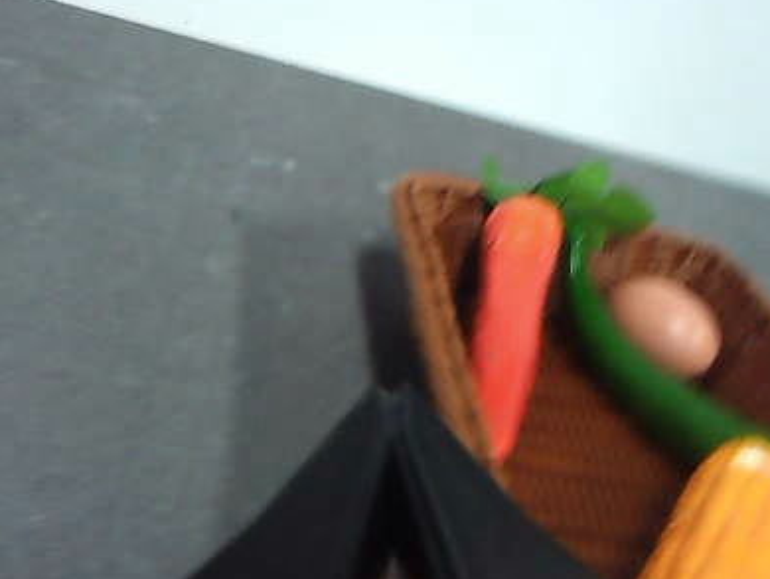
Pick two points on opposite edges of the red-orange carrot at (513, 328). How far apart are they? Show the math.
Physical size ≈ 3.0 cm
Edge pixels: (475, 321), (541, 334)
Size in the image = √((541 - 475)² + (334 - 321)²) = 67 px
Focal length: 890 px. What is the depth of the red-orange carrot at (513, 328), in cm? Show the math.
Distance from the camera = focal length · physical size / size in the image = 890 · 3.0 / 67 = 39.9 cm
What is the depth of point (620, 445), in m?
0.392
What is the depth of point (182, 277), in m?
0.424
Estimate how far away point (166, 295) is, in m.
0.409
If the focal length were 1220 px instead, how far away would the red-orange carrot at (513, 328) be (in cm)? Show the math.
Distance from the camera = focal length · physical size / size in the image = 1220 · 3.0 / 67 = 54.6 cm
